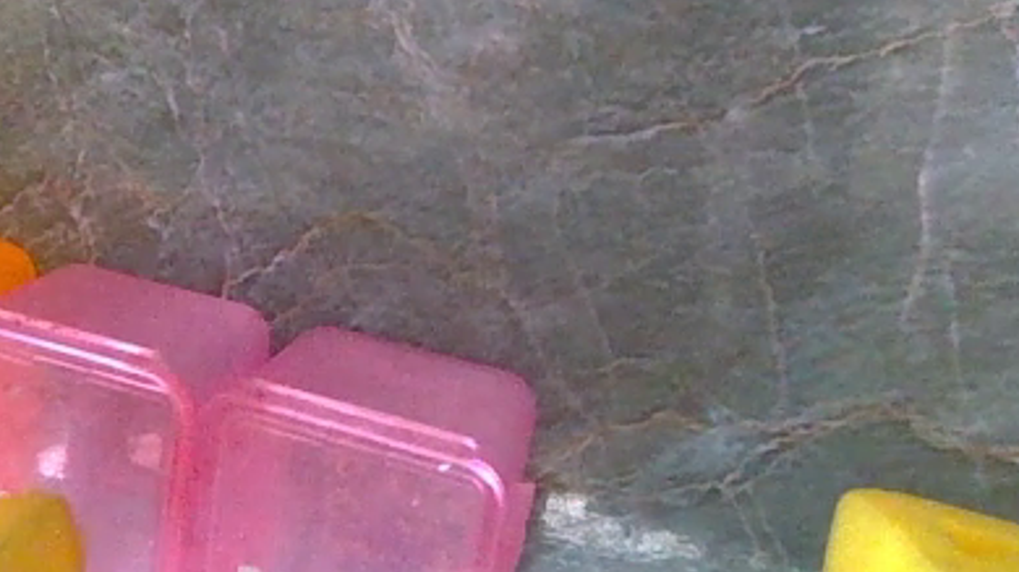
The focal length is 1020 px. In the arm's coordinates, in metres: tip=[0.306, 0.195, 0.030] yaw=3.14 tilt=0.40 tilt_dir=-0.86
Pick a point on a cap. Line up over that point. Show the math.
Cap: pixel (66, 385)
Spot straight below the gripper: (456, 540)
Error right in the picture ~ -0.034 m
Error up in the picture ~ 0.015 m
Picture right, in the arm's axes = (cos(yaw), sin(yaw)) = (cos(3.14), sin(3.14)) = (-1.000, 0.002)
Picture up, in the arm's axes = (-sin(yaw), cos(yaw)) = (-0.002, -1.000)
Move = error right * picture right + error up * picture up = -0.034 * (-1.000, 0.002) + 0.015 * (-0.002, -1.000) = (0.034, -0.015) m
Target = tip + move = (0.306, 0.195) + (0.034, -0.015) = (0.340, 0.180) m
Length of the move = sqrt(0.034**2 + (-0.015)**2) = 0.037 m
Lined up to begin with (within 0.02 m)? 0.037 >= 0.02, so no
